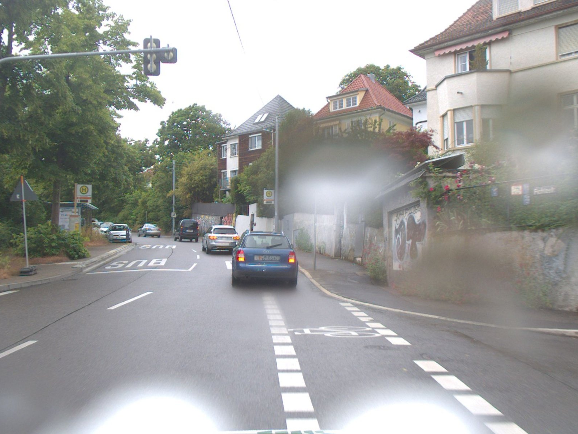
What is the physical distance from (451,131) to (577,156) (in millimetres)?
18207

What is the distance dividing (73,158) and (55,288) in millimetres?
12472

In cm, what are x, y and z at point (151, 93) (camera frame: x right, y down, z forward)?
(-615, -526, 2585)

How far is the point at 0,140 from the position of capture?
17.3 metres

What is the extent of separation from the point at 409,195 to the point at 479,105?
546 inches

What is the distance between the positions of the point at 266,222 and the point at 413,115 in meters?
15.7

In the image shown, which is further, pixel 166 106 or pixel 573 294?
pixel 166 106

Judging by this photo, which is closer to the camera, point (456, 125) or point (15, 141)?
point (15, 141)

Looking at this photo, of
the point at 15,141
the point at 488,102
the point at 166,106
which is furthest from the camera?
the point at 488,102

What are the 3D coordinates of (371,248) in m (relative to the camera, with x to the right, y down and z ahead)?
(2.95, 1.07, 20.87)

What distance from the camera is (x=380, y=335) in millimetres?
8197

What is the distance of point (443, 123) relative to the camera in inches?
1173

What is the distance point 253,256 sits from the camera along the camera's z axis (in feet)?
46.7

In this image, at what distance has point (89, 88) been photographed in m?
25.1

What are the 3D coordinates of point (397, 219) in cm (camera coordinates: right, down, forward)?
(328, 8, 1780)

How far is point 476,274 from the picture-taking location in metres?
12.2

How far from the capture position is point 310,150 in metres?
39.6

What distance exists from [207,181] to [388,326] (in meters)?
59.1

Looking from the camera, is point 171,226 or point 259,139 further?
point 171,226

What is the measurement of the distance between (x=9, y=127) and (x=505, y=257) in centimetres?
1458

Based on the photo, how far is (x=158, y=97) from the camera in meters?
26.0

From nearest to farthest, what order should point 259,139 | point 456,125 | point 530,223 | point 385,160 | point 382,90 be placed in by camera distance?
point 530,223
point 385,160
point 456,125
point 382,90
point 259,139

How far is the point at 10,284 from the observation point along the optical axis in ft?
47.8
